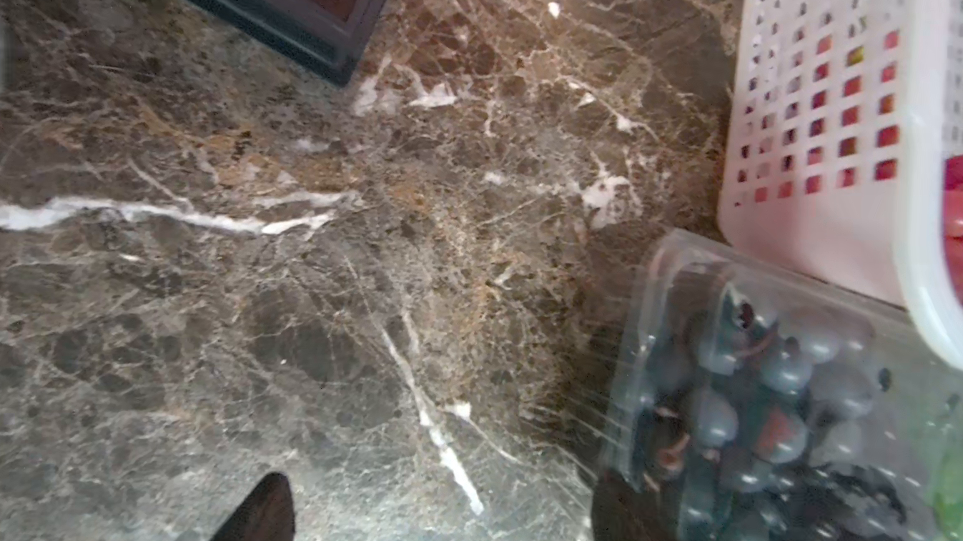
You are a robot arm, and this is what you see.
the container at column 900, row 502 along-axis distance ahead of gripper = 0.05 m
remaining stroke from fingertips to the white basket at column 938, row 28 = 0.09 m
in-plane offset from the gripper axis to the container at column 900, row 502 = right 0.17 m; down 0.08 m
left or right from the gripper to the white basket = right
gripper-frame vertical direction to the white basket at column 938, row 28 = up
